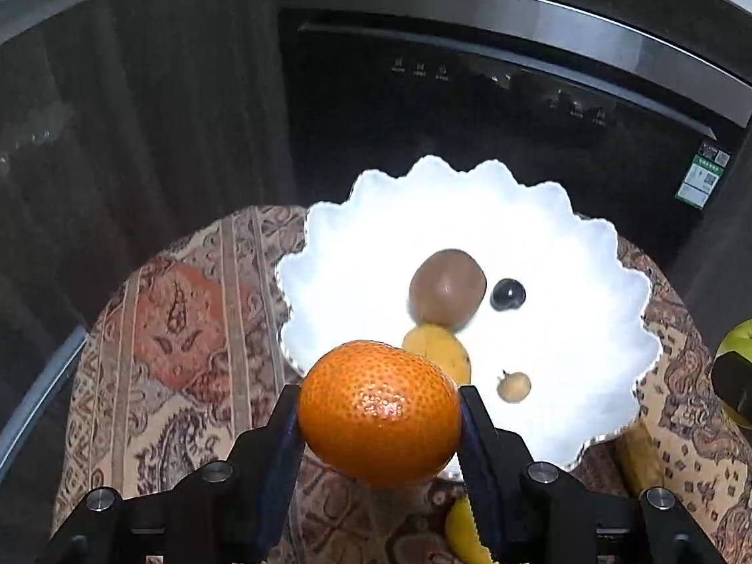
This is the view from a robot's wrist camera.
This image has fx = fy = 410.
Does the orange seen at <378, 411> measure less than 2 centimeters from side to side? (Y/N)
N
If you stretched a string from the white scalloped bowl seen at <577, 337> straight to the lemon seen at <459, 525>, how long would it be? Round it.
About 19 centimeters, straight-line.
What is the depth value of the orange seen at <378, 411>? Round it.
The orange seen at <378, 411> sits about 9 centimeters away.
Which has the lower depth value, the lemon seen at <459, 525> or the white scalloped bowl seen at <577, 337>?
The lemon is nearer.
